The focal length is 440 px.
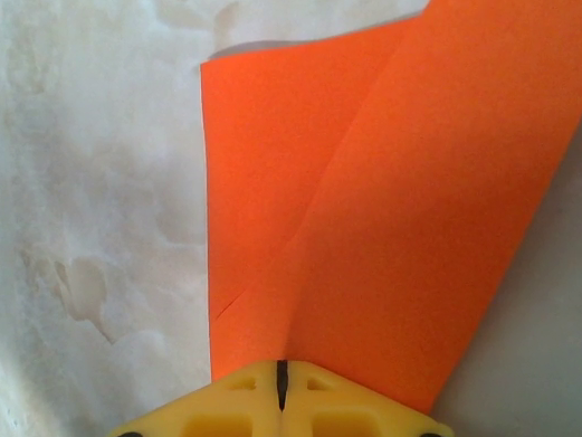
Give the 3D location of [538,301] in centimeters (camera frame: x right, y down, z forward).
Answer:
(3.6, 1.2, 6.3)

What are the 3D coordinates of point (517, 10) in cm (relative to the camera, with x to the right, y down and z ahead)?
(3.1, -2.8, 5.9)

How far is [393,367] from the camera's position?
0.078 m

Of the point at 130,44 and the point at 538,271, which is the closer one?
the point at 538,271

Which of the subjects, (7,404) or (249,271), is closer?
(249,271)

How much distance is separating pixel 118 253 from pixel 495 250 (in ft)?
0.364

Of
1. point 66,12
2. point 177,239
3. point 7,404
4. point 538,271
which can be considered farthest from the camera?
point 7,404

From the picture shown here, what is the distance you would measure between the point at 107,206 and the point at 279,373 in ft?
0.280

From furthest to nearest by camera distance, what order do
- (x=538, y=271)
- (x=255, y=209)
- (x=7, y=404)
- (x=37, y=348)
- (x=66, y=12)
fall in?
(x=7, y=404) > (x=37, y=348) > (x=66, y=12) > (x=255, y=209) > (x=538, y=271)

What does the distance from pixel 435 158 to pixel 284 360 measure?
5.1 cm

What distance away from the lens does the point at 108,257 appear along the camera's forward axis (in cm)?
14.2

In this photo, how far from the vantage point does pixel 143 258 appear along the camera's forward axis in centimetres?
12.9

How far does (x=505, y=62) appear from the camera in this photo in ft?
0.201

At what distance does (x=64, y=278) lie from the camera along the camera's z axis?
166 mm

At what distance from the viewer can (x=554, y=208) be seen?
6.1 centimetres

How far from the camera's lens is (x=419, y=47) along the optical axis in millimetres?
68

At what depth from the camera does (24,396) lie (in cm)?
21.3

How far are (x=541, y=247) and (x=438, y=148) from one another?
20 mm

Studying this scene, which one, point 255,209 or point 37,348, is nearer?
point 255,209

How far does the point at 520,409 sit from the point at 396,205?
0.036m

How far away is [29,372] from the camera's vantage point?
0.205 meters

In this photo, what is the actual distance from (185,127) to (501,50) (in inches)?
2.88

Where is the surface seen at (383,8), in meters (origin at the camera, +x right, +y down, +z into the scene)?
(0.015, -0.035, 0.073)
